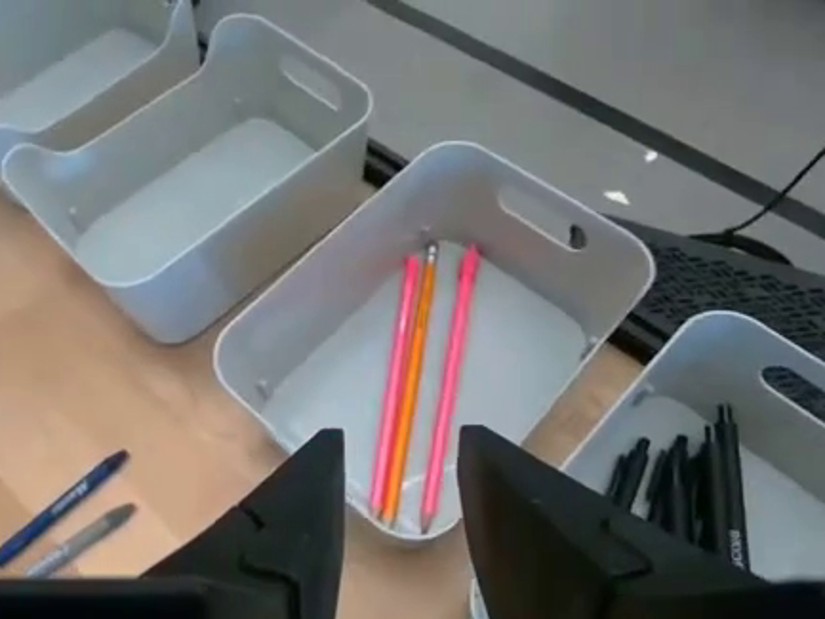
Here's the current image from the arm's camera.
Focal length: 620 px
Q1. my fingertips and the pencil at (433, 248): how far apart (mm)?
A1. 302 millimeters

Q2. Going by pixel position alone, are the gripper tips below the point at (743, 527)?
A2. No

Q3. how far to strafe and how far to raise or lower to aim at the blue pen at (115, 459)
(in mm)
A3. Left by 138 millimeters, down by 128 millimeters

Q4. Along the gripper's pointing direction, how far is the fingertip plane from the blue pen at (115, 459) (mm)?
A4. 208 millimeters

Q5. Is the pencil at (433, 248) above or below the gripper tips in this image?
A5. Above

